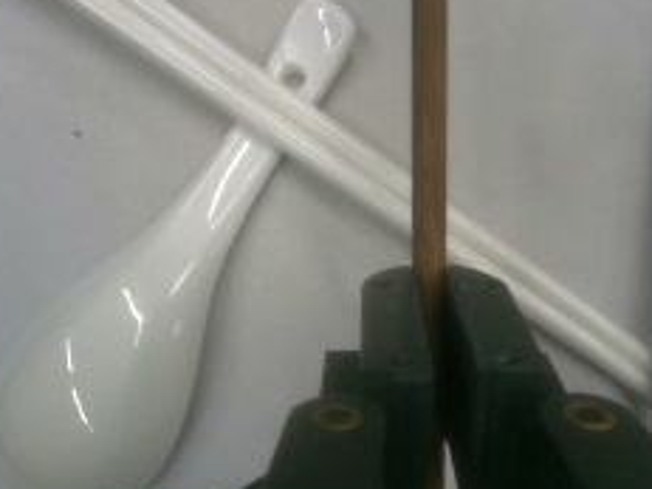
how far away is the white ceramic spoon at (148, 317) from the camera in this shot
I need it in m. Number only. 0.141
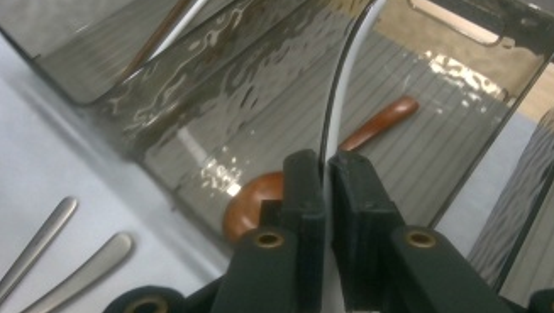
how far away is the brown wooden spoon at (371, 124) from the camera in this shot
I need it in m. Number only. 0.281
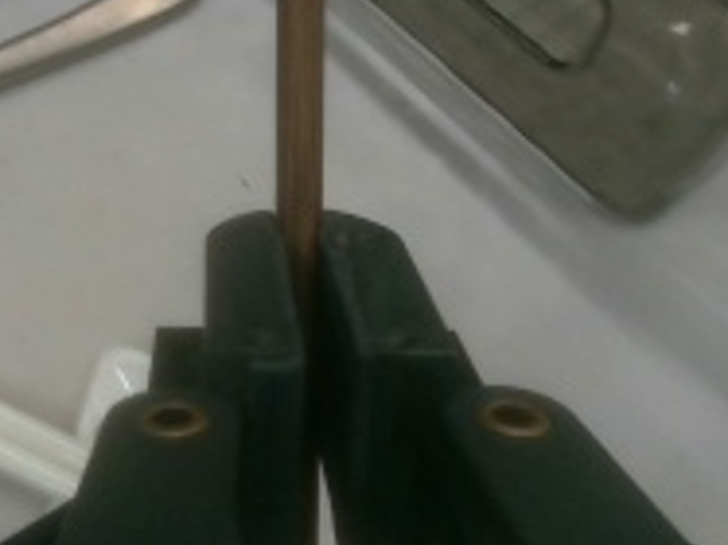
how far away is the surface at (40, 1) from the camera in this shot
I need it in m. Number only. 0.247
